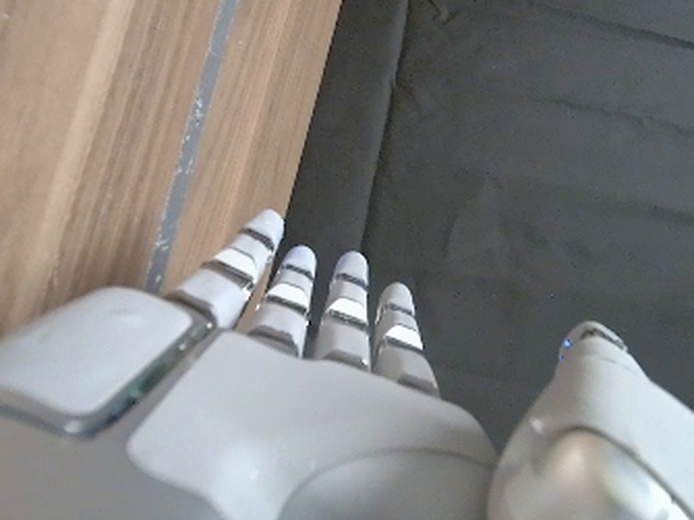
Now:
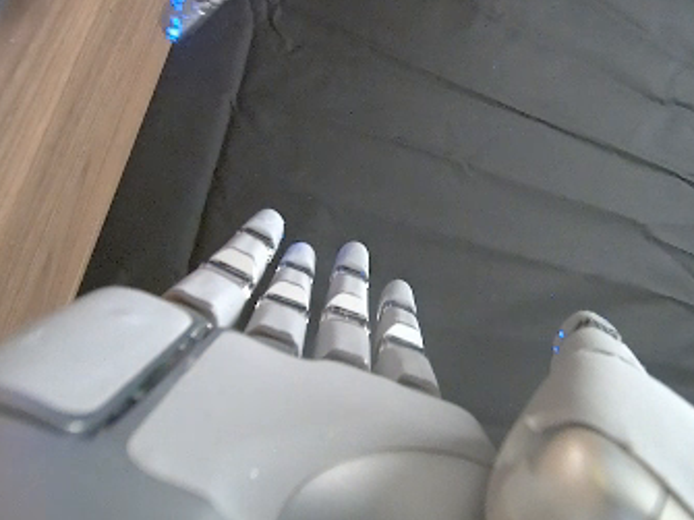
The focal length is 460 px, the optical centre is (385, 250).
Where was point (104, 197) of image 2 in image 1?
[287, 187]
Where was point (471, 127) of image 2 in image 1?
[650, 75]
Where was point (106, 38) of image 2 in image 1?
[294, 32]
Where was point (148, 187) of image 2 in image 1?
[321, 175]
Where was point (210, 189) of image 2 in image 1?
[376, 171]
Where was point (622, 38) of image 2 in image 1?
out of view
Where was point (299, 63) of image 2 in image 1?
[455, 31]
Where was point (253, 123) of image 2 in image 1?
[414, 100]
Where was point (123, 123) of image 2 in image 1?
[301, 114]
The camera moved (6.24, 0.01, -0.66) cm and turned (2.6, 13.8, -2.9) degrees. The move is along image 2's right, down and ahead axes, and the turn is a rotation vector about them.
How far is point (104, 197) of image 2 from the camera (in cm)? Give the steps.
Same point in image 1: (287, 187)
Lens distortion: small
Without the rotation = (287, 187) rotated by (-2.6, -13.8, 2.9) degrees = (167, 196)
Shift in x = 167 - 104 = 63 px
Pixels from centre = 167 - 385 = -218 px
Depth = (focal length × move right - pixels from centre × move ahead) / shift = (460 × 6.24 - (-218) × (-0.66)) / 63 = (2870.4 - 143.88) / 63 = 2726.52 / 63 = 43.3 cm
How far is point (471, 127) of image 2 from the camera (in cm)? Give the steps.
Same point in image 1: (650, 75)
Lens distortion: small, but non-square pixels can throw off triangulation
Depth by eye ≈ 58.1 cm
